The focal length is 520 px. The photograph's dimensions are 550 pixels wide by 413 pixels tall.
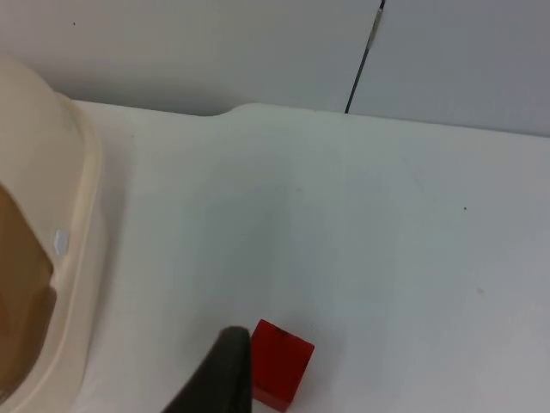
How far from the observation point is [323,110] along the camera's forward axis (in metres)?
0.59

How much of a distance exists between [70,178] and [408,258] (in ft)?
1.05

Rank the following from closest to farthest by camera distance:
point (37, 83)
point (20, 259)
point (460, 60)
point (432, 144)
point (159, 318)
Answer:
1. point (20, 259)
2. point (37, 83)
3. point (159, 318)
4. point (460, 60)
5. point (432, 144)

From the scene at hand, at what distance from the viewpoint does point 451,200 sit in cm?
55.4

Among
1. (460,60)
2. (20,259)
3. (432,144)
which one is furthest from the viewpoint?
(432,144)

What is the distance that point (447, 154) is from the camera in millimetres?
584

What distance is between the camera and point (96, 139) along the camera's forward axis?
0.39 m

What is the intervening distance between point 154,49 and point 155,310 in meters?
0.26

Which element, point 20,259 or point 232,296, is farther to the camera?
point 232,296

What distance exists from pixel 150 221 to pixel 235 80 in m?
0.18

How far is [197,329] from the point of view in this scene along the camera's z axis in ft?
1.52

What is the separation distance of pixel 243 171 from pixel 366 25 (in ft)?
0.60

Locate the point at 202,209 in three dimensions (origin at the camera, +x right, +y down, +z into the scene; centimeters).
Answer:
(-7.1, -1.2, 52.1)

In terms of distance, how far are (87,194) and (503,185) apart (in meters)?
0.43

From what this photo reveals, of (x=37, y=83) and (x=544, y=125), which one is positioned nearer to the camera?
(x=37, y=83)

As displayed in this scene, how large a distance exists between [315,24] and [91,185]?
257 millimetres

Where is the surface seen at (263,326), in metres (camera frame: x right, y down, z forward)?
(-0.008, 0.084, 0.420)

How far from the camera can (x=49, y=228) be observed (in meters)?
0.32

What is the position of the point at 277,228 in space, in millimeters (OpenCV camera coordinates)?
(3, 7, 518)

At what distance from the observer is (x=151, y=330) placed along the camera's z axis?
0.46 m

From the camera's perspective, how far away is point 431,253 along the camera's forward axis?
522mm

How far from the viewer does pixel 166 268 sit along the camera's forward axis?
0.49 meters

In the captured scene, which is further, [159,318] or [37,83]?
[159,318]
